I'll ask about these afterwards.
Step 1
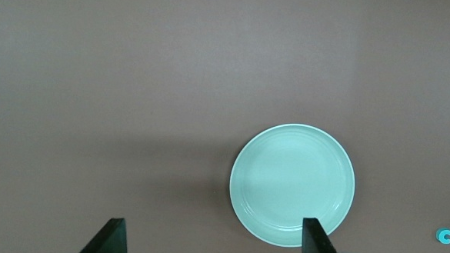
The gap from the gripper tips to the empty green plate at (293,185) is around 13.5 in.
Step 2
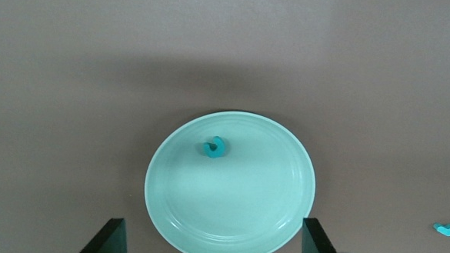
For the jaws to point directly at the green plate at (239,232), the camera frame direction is down.
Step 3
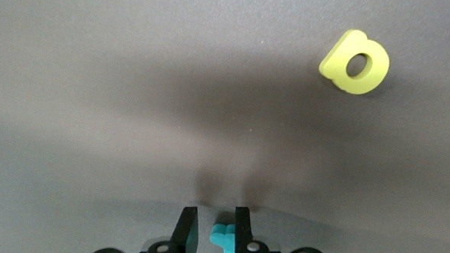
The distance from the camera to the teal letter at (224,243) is 6.0 in.
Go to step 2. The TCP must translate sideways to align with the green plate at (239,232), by 0.7 in right.
